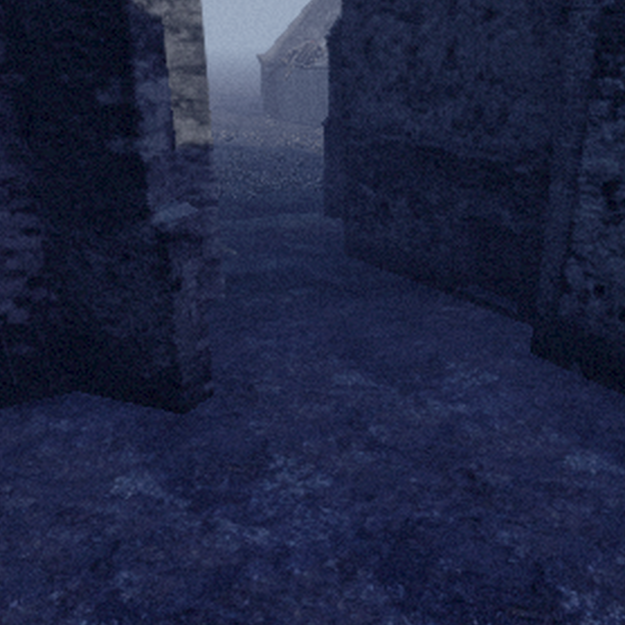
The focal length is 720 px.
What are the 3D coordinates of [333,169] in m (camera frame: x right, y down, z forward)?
(0.61, -3.38, 18.42)

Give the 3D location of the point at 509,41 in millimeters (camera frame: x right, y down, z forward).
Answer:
(2818, -3728, 10558)

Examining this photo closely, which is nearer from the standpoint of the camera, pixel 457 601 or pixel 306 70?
pixel 457 601

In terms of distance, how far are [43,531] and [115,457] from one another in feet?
4.38

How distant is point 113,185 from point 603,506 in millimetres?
5982

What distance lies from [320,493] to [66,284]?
4.05 metres

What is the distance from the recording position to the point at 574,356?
943 cm

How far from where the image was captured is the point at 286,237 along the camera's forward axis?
16899 mm

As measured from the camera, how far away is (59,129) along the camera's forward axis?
8.08 m

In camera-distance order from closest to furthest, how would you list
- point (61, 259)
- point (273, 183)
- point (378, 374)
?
point (61, 259)
point (378, 374)
point (273, 183)

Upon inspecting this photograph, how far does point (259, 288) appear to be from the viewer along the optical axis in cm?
1326

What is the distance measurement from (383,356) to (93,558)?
521 centimetres

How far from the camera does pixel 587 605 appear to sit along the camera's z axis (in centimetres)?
528

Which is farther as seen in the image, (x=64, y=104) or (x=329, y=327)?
(x=329, y=327)

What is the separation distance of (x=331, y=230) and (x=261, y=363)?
7.96m

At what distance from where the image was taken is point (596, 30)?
847 cm

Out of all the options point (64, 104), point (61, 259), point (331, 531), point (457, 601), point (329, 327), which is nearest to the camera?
point (457, 601)

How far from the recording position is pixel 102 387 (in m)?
9.11

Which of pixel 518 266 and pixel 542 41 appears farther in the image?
pixel 518 266

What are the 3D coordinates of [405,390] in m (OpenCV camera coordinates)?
(1.22, 1.04, 9.10)

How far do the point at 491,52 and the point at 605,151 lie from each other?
121 inches

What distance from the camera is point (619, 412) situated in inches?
329

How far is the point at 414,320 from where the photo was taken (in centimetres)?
1155
